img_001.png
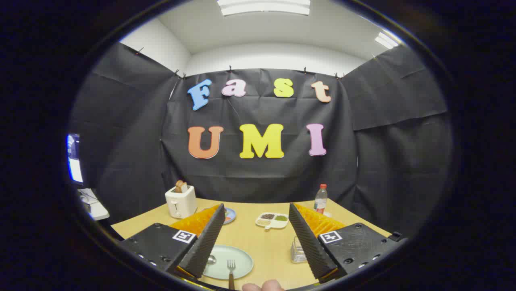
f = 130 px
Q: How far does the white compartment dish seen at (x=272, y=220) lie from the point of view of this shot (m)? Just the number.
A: 0.567
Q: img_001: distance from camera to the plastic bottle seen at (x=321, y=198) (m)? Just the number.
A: 0.536
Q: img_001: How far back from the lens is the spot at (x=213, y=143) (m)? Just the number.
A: 1.052
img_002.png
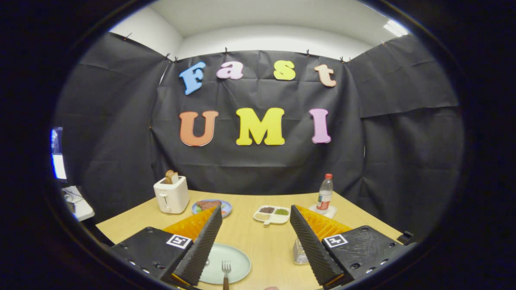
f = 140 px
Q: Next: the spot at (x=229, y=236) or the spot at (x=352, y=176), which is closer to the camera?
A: spot at (x=229, y=236)
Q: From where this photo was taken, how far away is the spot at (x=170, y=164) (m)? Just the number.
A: 0.988
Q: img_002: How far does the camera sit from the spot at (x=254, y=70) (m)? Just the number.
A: 1.058
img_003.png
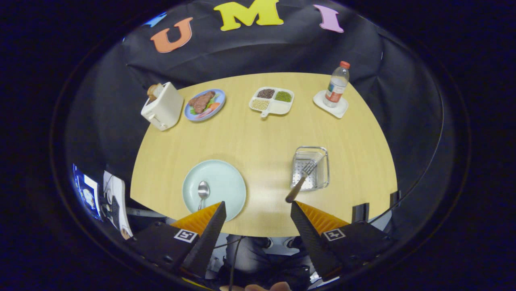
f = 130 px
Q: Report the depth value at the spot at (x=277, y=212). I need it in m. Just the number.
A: 0.298
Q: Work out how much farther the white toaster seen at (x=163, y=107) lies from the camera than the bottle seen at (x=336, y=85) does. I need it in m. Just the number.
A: 0.050
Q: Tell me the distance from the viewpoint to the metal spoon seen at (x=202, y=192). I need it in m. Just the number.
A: 0.326
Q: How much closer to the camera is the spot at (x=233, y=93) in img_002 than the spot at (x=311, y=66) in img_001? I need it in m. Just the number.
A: 0.167
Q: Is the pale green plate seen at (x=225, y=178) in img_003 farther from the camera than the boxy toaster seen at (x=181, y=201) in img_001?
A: No
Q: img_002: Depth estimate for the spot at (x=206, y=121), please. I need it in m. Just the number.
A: 1.031
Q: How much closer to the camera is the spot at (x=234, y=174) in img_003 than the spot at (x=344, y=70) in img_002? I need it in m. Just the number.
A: 0.659
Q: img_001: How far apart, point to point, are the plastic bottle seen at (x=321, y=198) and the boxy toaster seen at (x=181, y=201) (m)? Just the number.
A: 0.676
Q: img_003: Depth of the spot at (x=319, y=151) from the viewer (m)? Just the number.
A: 0.365
